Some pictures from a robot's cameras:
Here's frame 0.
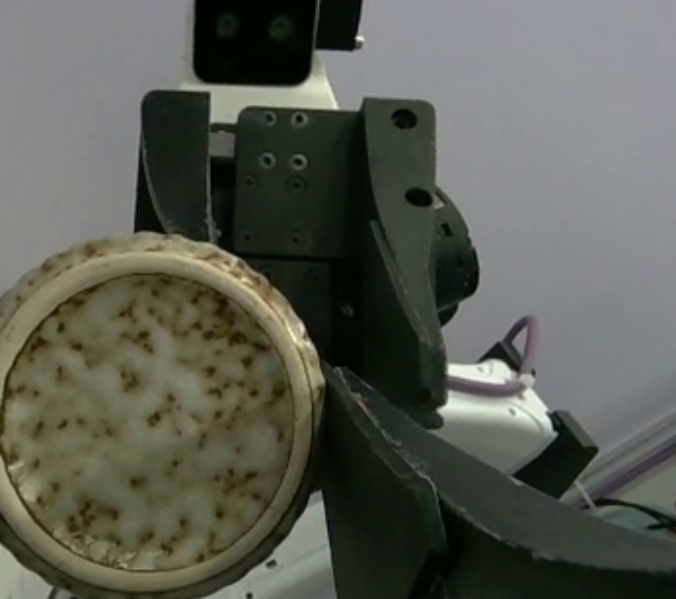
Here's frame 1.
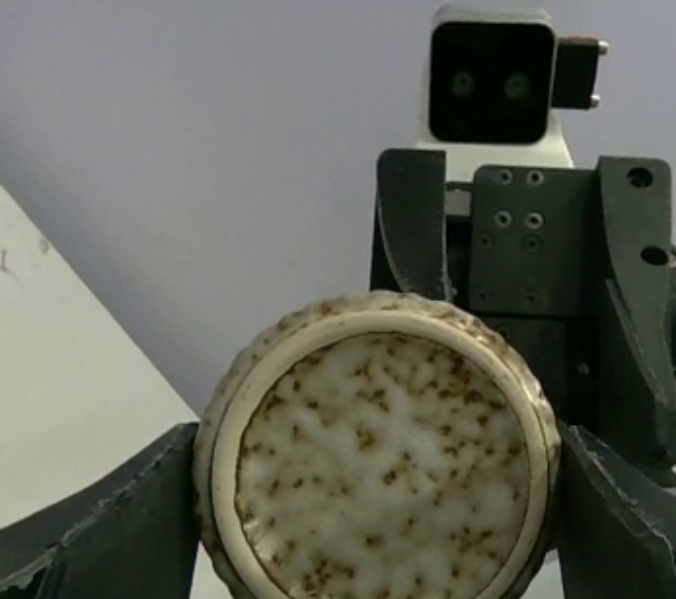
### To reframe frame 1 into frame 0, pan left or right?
Right

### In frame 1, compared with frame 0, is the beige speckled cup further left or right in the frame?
Right

